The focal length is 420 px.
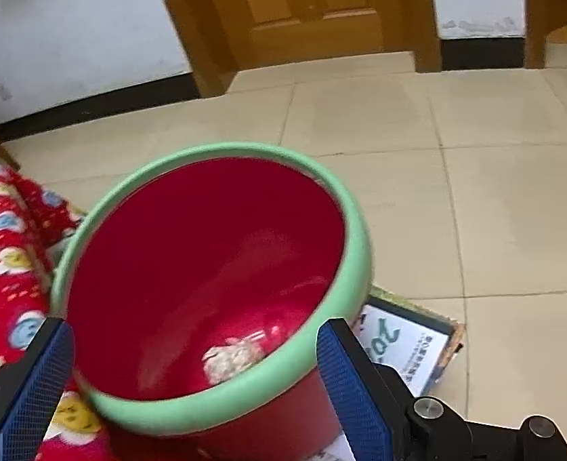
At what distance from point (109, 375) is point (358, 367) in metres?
0.289

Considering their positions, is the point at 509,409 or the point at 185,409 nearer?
the point at 185,409

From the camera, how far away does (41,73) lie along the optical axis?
1.686 m

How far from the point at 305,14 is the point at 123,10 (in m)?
0.744

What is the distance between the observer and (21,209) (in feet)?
1.208

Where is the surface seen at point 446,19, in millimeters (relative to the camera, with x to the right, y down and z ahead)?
(614, -727, 1283)

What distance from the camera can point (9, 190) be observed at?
15.27 inches

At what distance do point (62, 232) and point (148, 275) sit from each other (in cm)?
21.9

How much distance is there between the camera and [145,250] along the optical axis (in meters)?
0.382

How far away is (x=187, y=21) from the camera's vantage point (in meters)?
1.448

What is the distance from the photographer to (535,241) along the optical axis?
0.838 meters

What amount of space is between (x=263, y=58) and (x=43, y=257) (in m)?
1.580

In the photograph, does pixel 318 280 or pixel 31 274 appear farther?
pixel 318 280

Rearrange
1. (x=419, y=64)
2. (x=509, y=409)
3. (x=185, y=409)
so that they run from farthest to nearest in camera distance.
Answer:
(x=419, y=64)
(x=509, y=409)
(x=185, y=409)

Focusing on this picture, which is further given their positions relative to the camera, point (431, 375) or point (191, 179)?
point (431, 375)

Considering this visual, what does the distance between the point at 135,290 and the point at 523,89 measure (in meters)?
1.416

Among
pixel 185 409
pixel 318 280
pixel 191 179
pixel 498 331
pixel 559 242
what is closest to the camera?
pixel 185 409

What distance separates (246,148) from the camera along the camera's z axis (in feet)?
1.145

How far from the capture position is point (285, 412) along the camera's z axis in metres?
0.276

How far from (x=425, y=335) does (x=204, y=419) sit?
33.1 cm

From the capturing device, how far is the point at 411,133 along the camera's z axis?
120.5 centimetres

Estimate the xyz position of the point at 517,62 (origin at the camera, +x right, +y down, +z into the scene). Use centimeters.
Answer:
(91.8, -60.2, 132.0)

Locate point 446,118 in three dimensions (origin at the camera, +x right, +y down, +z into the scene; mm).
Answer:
(522, -339, 1217)
